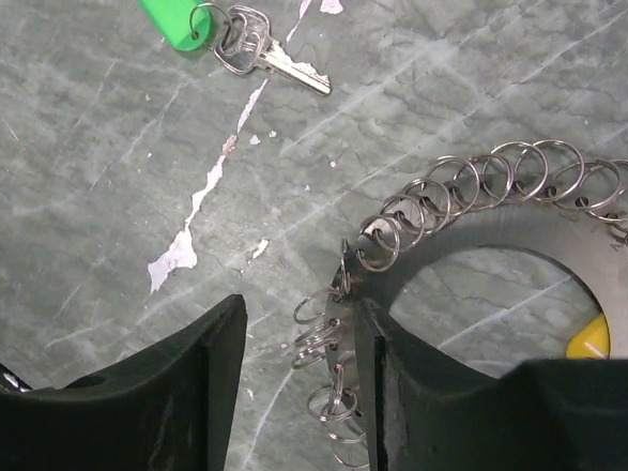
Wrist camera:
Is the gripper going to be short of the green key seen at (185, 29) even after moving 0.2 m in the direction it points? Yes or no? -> no
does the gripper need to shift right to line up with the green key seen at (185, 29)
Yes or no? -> no
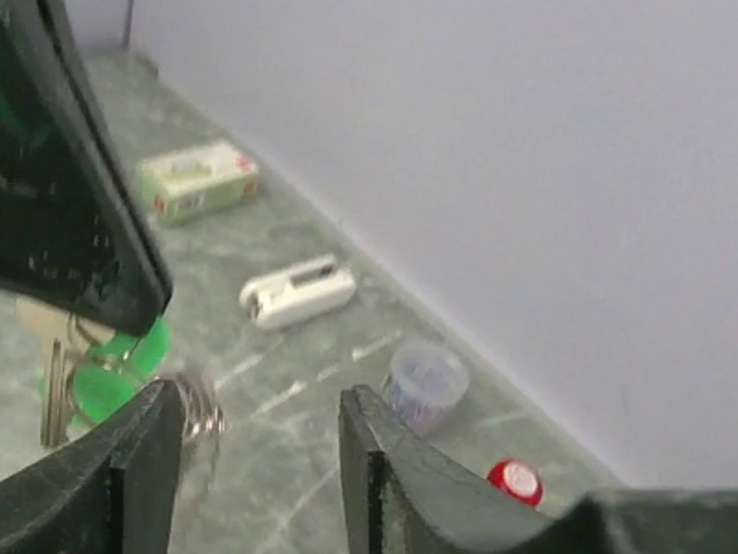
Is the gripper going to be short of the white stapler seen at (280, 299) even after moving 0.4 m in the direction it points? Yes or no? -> no
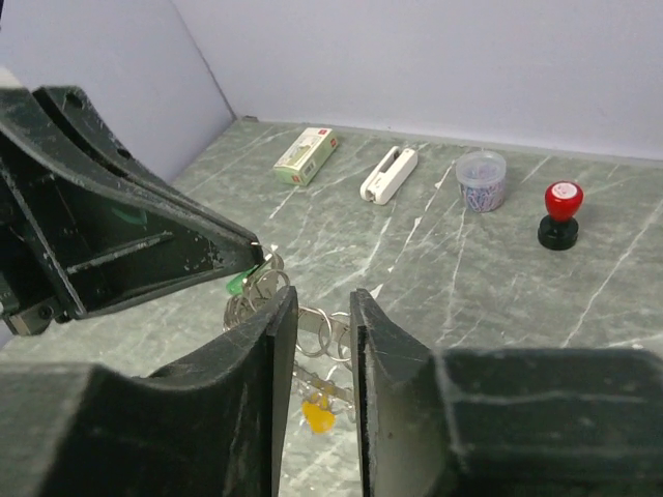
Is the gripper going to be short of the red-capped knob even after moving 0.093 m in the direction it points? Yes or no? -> yes
